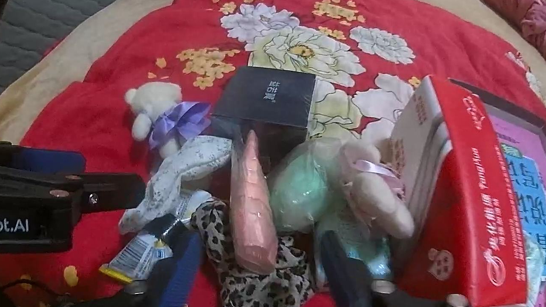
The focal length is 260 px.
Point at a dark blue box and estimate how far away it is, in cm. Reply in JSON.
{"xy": [268, 102], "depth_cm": 19.5}
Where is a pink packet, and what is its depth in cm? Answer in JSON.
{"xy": [253, 200], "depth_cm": 14.8}
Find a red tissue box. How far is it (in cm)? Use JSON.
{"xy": [476, 200], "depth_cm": 10.9}
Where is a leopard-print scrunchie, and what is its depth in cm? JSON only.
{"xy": [259, 298], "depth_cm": 15.0}
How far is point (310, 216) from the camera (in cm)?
16.5
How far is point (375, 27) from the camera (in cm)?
38.1
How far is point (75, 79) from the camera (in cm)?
33.1
